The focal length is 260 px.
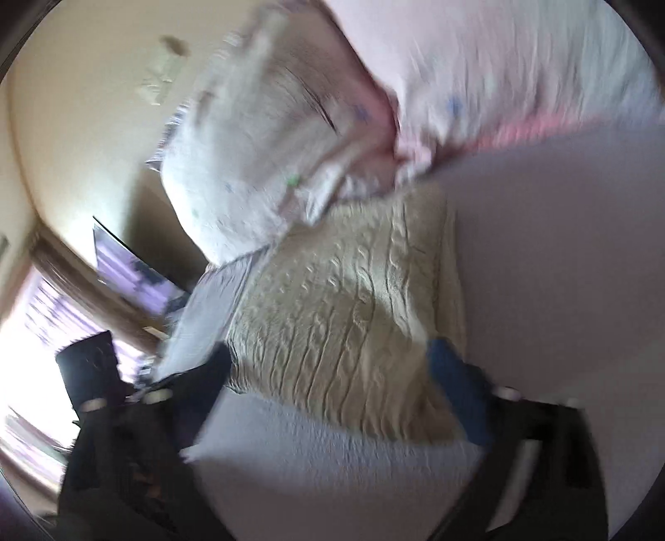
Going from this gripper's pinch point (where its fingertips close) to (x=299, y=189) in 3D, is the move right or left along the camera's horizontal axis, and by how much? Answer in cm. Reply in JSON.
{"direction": "left", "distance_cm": 4.6}

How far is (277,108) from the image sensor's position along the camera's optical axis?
0.929 feet

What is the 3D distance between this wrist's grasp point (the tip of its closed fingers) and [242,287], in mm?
338

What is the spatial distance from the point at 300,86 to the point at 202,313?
47.1 centimetres

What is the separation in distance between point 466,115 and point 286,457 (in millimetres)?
373

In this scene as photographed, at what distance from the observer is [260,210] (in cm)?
39.2

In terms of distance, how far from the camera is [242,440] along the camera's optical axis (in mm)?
213

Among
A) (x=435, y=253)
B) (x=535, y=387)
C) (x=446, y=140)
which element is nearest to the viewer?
(x=535, y=387)

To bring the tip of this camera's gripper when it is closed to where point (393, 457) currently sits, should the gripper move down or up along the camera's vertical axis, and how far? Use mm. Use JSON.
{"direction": "down", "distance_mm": 80}

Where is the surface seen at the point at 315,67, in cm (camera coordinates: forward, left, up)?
(25.1, 2.0, 26.3)

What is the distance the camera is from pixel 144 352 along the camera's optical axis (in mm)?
2372

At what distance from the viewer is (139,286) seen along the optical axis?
8.856 ft

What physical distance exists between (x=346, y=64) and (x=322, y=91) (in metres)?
0.052

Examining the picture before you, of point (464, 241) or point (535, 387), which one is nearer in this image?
point (535, 387)

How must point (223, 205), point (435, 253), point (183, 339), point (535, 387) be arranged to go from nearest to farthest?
point (535, 387)
point (435, 253)
point (223, 205)
point (183, 339)

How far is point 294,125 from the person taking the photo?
297 millimetres

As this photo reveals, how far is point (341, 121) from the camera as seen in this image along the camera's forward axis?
28.9cm

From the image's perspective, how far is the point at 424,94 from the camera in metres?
0.209

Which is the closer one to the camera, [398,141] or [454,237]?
[454,237]

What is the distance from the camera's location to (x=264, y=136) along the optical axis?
310mm

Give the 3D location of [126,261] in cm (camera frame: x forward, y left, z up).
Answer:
(265.9, 278.4, 14.2)

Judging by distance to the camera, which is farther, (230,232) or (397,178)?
(230,232)

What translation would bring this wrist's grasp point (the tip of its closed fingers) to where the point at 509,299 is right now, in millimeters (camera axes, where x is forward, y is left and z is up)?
(10, -117, 19)

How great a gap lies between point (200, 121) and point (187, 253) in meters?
0.712

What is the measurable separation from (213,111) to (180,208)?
26.2 centimetres

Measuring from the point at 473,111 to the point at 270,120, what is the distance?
252 millimetres

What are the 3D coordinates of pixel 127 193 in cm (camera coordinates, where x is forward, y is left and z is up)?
(69.2, 75.1, 29.1)
